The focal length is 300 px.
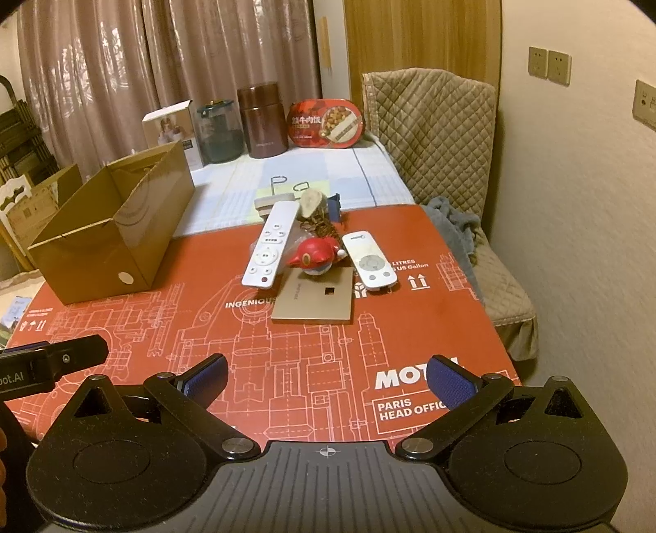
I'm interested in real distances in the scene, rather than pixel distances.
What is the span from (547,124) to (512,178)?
0.255 meters

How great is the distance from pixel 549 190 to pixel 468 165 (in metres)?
0.274

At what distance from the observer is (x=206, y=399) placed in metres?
0.101

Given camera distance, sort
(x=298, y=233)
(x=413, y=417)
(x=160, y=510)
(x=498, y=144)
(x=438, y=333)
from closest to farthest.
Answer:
(x=160, y=510)
(x=413, y=417)
(x=438, y=333)
(x=298, y=233)
(x=498, y=144)

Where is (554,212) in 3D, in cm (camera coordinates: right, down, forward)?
(63.6, -19.8, 66.6)

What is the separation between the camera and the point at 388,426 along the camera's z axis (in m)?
0.245

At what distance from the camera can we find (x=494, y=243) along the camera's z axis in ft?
3.369

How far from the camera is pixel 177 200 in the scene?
54.0cm

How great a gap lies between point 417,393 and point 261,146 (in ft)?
2.257

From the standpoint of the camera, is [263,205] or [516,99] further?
[516,99]

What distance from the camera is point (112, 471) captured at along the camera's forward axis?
4.0 cm

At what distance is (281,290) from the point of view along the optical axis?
371mm

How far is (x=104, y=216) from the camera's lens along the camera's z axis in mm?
554

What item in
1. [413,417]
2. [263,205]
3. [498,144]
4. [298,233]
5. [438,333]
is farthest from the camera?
[498,144]

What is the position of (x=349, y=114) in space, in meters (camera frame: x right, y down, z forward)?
(0.055, -0.415, 0.671)

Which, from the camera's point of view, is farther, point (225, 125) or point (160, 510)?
point (225, 125)

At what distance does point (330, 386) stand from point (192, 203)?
0.510m

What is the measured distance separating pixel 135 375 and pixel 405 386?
30.1 cm

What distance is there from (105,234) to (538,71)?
1.047 meters

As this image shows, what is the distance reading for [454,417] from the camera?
0.066 meters

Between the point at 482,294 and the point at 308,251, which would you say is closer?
the point at 308,251

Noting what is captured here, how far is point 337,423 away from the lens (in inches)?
9.91

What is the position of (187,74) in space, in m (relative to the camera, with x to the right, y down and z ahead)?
(-0.736, -1.105, 1.214)
